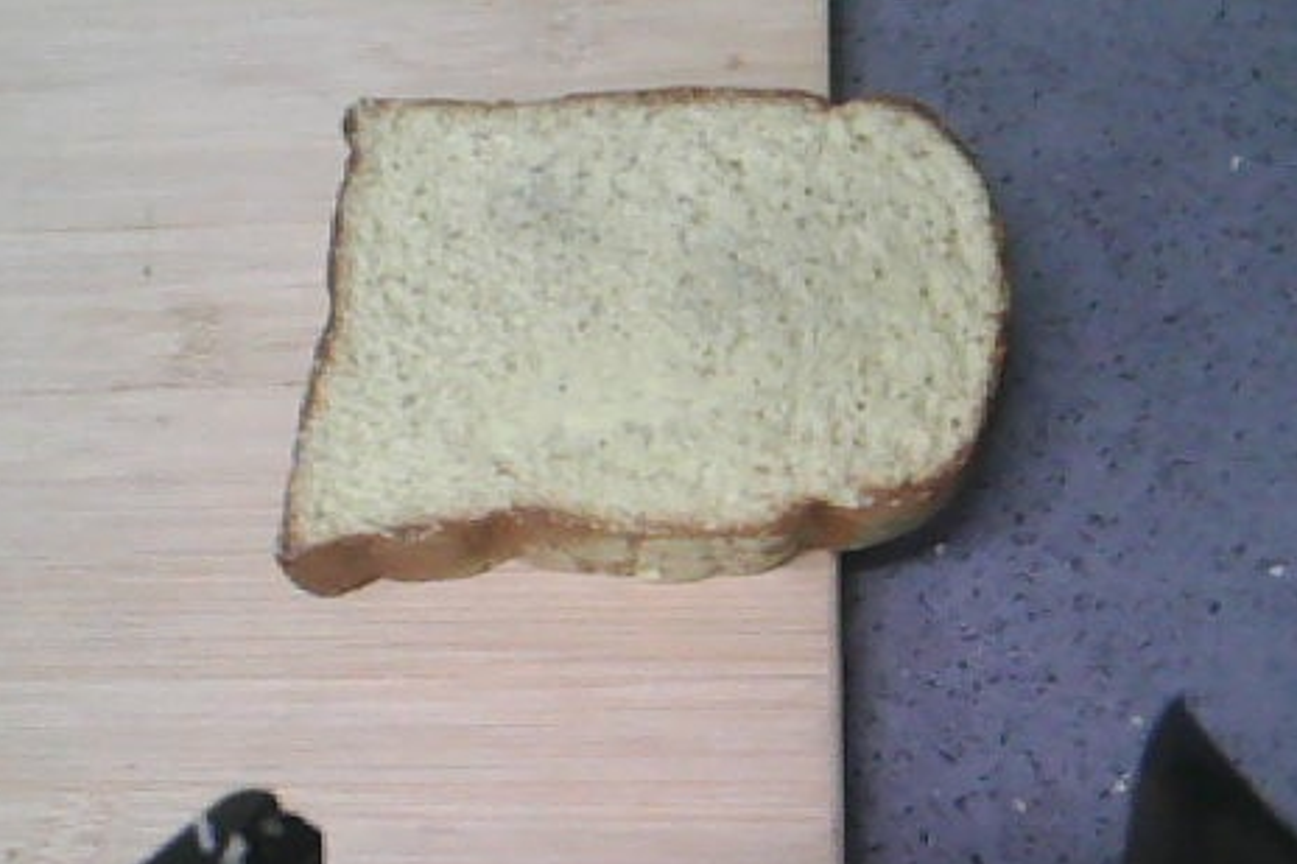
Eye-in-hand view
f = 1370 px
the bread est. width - 13.9 cm
